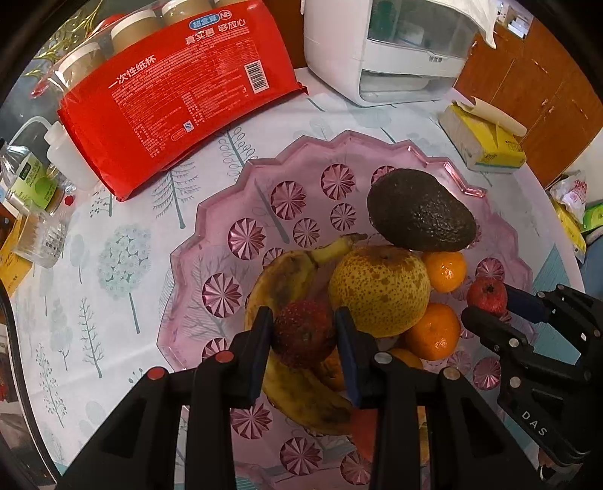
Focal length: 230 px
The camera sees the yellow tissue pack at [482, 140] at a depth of 21 centimetres.
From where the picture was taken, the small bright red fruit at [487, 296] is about 12 centimetres away.
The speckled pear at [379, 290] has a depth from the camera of 13 centimetres.
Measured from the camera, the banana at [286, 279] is 15 centimetres away.
